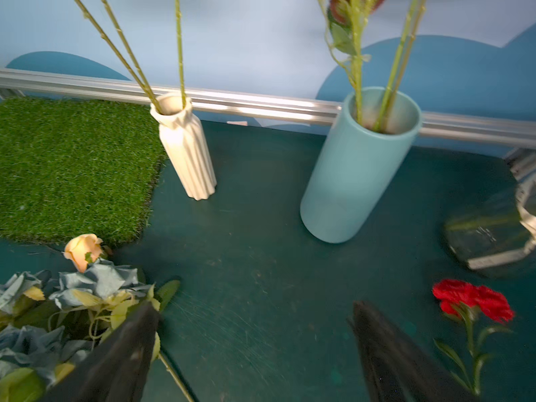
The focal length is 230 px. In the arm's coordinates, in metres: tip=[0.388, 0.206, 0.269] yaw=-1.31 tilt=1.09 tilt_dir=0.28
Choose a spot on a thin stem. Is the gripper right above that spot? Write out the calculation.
Thin stem: pixel (148, 91)
Going straight down, the gripper lands at: (259, 349)
Offset right in the picture ≈ -0.125 m
Offset up in the picture ≈ 0.229 m
Picture right, in the arm's axes = (cos(yaw), sin(yaw)) = (cos(-1.31), sin(-1.31)) = (0.258, -0.966)
Picture up, in the arm's axes = (-sin(yaw), cos(yaw)) = (0.966, 0.258)
Move = offset right × picture right + offset up × picture up = -0.125 × (0.258, -0.966) + 0.229 × (0.966, 0.258) = (0.189, 0.180) m
Goal = tip + move = (0.388, 0.206) + (0.189, 0.180) = (0.577, 0.386) m
Length of the move = √(0.189² + 0.180²) = 0.261 m
Lined up (within 0.02 m)? 0.261 ≥ 0.02, so no
